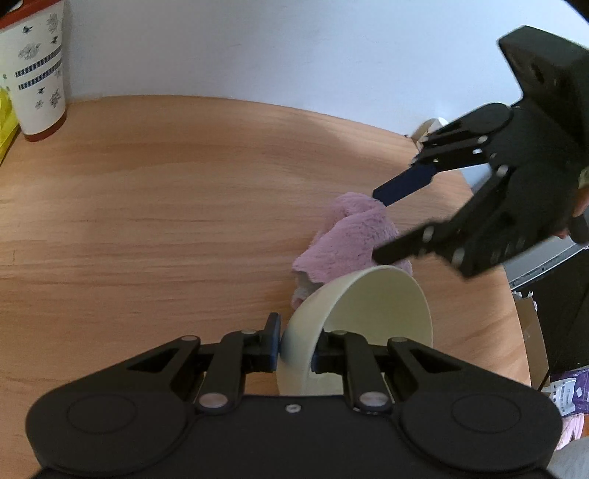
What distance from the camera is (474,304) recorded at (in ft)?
1.026

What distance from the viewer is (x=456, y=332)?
0.279 metres

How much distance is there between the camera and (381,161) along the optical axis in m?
0.367

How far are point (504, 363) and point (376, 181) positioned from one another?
0.332 metres

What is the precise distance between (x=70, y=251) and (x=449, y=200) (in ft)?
1.659

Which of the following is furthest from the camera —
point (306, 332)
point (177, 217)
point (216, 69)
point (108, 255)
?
point (216, 69)

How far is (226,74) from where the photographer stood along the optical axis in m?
0.275

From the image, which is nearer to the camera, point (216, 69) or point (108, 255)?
point (108, 255)

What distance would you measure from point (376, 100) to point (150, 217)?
1.118 feet

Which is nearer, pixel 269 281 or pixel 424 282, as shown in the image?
pixel 269 281

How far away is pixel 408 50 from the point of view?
0.266 meters

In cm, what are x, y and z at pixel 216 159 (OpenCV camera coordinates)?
(-8.0, -9.1, 26.3)

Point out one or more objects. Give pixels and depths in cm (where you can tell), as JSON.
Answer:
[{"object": "small white jar", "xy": [430, 127]}, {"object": "wooden table", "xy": [183, 206], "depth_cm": 22.8}, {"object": "cream bowl", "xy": [371, 317], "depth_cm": 17.1}, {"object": "pink fluffy cloth", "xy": [353, 240]}]

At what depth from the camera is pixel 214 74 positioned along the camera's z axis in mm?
271

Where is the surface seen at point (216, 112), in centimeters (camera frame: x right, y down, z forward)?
(-9.5, -16.4, 29.2)

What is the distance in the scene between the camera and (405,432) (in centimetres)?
4.5

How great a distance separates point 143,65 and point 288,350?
0.327m

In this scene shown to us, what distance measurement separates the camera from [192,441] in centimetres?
4.2
